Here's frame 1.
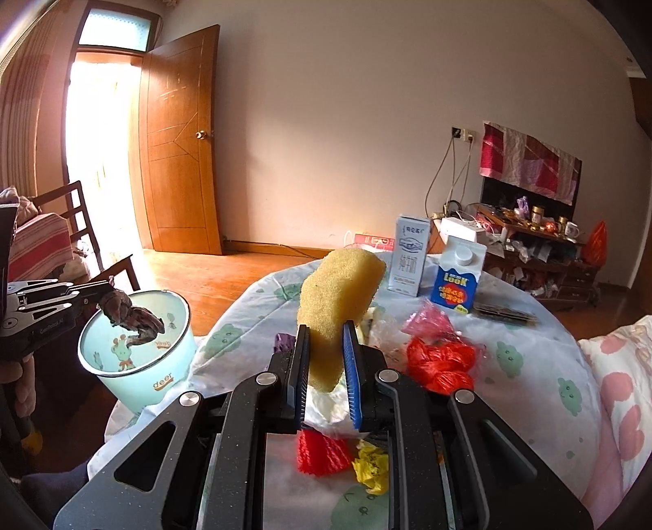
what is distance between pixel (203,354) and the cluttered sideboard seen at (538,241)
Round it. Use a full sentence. Pixel (203,354) and the cluttered sideboard seen at (538,241) sit about 185 centimeters from each other.
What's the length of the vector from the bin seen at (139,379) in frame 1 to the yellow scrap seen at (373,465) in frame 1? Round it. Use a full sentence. Going straight from the bin seen at (139,379) in frame 1 to the yellow scrap seen at (373,465) in frame 1 covers 30 centimeters.
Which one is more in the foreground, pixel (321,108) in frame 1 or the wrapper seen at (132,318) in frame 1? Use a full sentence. Pixel (321,108) in frame 1 and the wrapper seen at (132,318) in frame 1 differ in depth, and the closer of them is the wrapper seen at (132,318) in frame 1.
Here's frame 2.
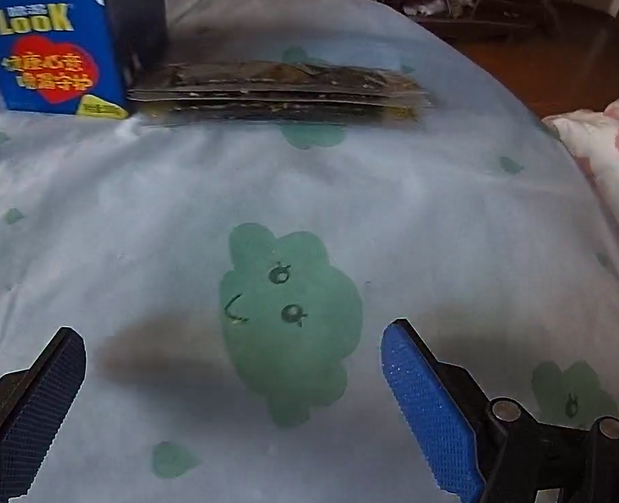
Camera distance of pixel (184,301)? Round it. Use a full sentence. The depth of pixel (184,301) is 13 centimeters.
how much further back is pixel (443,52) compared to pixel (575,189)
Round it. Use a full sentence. The camera's distance to pixel (443,52) is greater than its distance to pixel (575,189) by 5 centimeters.
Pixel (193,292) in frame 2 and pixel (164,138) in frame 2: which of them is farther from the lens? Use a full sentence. Of pixel (193,292) in frame 2 and pixel (164,138) in frame 2, the one sitting further away is pixel (164,138) in frame 2.
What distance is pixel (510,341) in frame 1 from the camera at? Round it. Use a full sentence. Along the camera's viewing axis, pixel (510,341) in frame 1 is 29 centimeters out.
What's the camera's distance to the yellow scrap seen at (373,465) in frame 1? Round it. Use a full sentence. The yellow scrap seen at (373,465) in frame 1 is at a depth of 14 centimeters.
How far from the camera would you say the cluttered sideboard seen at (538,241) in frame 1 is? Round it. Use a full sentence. From where the picture was taken, the cluttered sideboard seen at (538,241) in frame 1 is about 120 centimeters away.
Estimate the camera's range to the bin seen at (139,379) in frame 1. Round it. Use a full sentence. The bin seen at (139,379) in frame 1 is at a depth of 25 centimeters.
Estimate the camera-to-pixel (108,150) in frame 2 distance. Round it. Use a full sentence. From where the picture was taken, pixel (108,150) in frame 2 is about 16 centimeters away.
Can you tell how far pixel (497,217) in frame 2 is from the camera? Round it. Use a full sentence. From the lens, pixel (497,217) in frame 2 is about 16 centimeters away.
